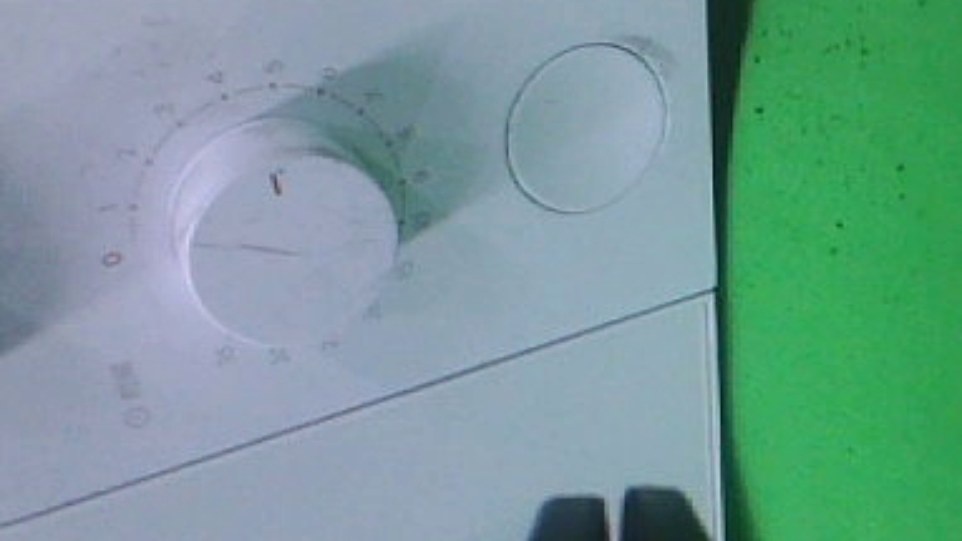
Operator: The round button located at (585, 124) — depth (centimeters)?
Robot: 24.5 centimeters
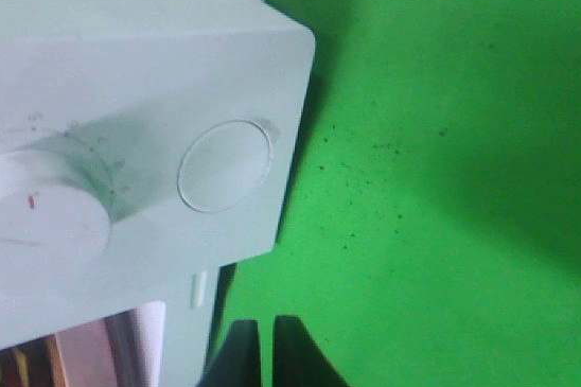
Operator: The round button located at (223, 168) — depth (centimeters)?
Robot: 16.9 centimeters
